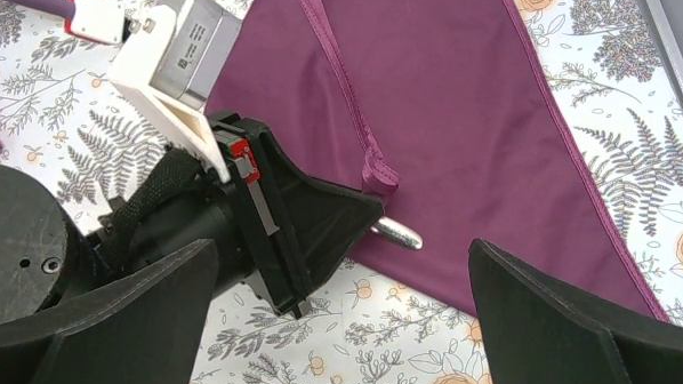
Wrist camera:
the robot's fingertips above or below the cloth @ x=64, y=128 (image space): Below.
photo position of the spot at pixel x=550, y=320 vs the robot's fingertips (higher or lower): Lower.
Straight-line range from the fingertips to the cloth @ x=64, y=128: 36.6 cm.
